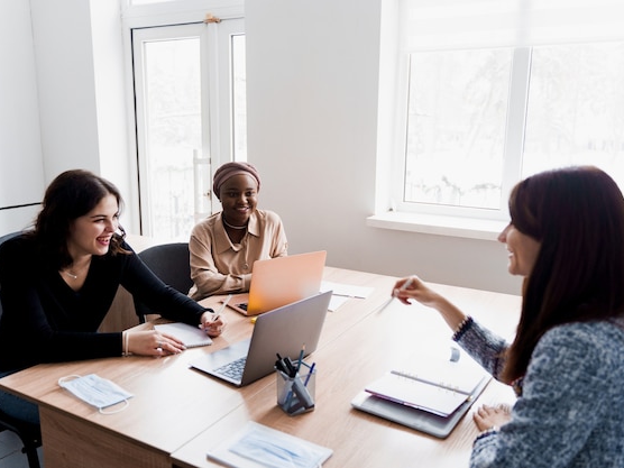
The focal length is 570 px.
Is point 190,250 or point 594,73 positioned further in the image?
point 594,73

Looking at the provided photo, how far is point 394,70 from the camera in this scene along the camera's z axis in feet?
10.8

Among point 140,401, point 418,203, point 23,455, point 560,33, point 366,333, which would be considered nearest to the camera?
point 140,401

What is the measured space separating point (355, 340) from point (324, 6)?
2085 mm

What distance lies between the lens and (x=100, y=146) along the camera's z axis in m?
4.08

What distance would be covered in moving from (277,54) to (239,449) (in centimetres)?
264

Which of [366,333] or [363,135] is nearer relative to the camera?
[366,333]

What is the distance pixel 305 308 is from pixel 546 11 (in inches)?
86.5

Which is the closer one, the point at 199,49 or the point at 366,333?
the point at 366,333

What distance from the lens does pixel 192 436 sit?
4.16 feet

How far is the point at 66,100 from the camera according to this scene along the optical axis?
416cm

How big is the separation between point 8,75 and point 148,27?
42.4 inches

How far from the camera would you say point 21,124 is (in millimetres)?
4220

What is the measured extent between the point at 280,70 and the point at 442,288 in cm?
169

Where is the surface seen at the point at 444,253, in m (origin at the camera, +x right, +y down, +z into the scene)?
(0.72, 0.10, 3.14)

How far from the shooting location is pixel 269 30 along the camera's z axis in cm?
337

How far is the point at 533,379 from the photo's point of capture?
37.5 inches

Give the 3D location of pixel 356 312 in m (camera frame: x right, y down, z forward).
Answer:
(0.16, 0.29, 2.13)

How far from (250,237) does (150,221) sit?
6.97 ft

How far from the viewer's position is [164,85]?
413 cm

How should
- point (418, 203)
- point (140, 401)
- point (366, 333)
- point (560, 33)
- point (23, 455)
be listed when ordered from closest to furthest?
point (140, 401)
point (366, 333)
point (23, 455)
point (560, 33)
point (418, 203)

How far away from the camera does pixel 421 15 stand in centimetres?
317

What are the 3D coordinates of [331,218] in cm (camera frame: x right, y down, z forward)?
(12, -9, 341)
